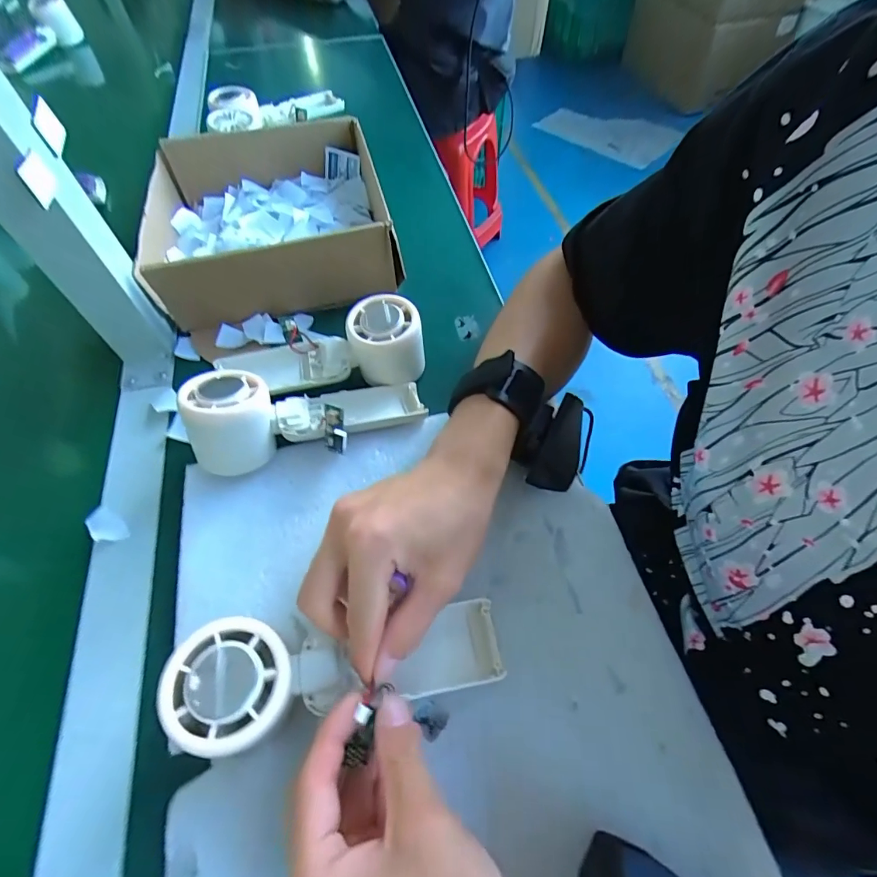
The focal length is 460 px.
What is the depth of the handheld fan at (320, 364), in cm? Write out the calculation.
Edges: (213, 361), (423, 344)
Real span ≈ 16.5 cm
Apparent span = √((423 - 213)² + (361 - 344)²) = 211 px
Distance from the camera = focal length × real span / apparent span = 460 × 16.5 / 211 = 36.0 cm
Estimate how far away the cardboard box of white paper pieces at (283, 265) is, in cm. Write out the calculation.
Edges: (135, 260), (390, 216)
Real span ≈ 25.1 cm
Apparent span = √((390 - 135)² + (260 - 216)²) = 259 px
Distance from the camera = focal length × real span / apparent span = 460 × 25.1 / 259 = 44.6 cm
